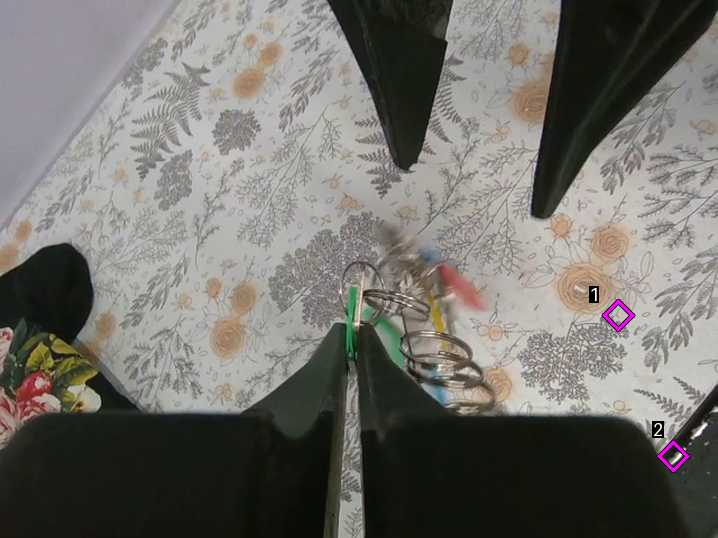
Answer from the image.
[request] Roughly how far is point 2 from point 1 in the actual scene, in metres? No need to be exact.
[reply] 0.10 m
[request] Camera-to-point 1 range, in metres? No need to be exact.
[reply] 0.33 m
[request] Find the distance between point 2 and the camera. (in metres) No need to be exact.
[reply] 0.31 m
